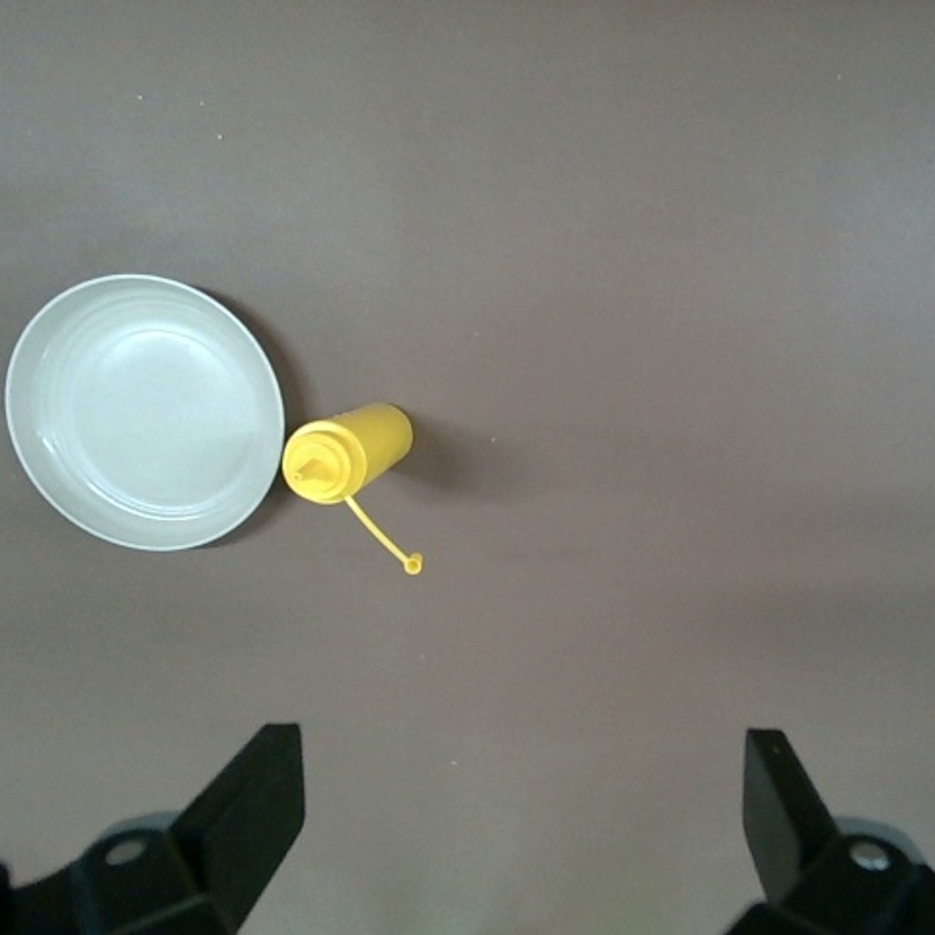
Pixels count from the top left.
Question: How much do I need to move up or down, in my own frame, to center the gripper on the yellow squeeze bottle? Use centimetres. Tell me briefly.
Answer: 3.8 centimetres up in the tool frame.

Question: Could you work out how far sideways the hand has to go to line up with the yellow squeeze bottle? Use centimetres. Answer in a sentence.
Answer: It's 12.2 centimetres to the left.

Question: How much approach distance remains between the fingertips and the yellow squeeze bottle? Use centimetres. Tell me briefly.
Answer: 25.8 centimetres along the approach axis.

